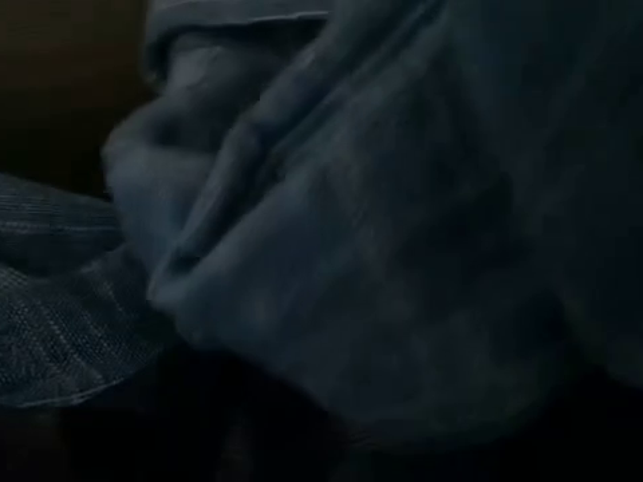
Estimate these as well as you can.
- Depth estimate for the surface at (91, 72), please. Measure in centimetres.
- Approx. 22.4 cm
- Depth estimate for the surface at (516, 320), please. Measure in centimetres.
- Approx. 6.7 cm
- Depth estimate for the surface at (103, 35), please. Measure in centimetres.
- Approx. 22.4 cm
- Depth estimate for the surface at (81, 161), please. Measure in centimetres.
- Approx. 22.1 cm
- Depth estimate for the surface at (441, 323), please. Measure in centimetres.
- Approx. 6.9 cm
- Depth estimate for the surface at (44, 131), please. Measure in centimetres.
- Approx. 22.6 cm
